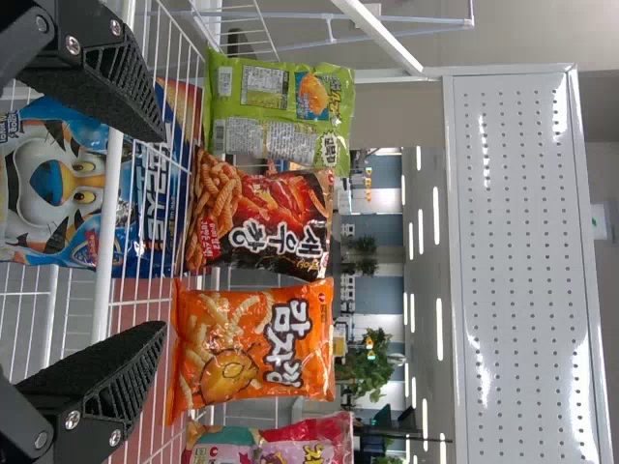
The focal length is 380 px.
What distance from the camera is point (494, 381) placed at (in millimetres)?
503

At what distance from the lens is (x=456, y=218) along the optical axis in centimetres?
53.4

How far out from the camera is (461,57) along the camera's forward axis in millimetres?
1709

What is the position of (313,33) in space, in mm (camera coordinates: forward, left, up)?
(1722, 0, 895)

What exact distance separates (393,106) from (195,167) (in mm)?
1582

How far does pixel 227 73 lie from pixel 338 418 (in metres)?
0.49

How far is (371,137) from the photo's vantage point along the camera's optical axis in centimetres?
224.4

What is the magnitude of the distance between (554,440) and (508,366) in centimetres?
10.6

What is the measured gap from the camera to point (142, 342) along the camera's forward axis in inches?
5.50

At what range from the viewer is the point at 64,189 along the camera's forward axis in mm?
468

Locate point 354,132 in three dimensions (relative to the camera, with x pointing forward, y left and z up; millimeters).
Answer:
(2202, -235, 561)

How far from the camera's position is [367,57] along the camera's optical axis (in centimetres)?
171.6

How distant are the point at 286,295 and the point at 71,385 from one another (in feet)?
1.31

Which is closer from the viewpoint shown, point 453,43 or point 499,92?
point 499,92

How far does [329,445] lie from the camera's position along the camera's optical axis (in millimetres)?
487

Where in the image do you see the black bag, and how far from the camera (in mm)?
(262,214), 485 mm

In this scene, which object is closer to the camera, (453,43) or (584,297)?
(584,297)
